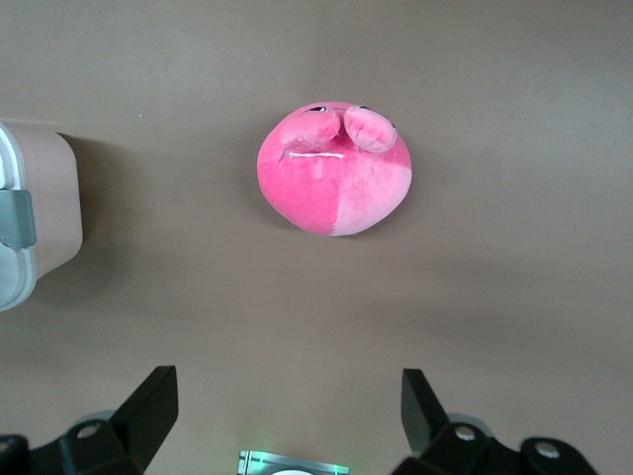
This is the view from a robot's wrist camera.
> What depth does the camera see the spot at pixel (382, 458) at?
~25.8 in
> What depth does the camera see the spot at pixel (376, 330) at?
~23.5 in
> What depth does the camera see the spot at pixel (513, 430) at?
~24.9 in
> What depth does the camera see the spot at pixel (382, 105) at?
~20.3 in
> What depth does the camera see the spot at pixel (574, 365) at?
~23.5 in
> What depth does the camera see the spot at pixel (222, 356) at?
~24.4 in
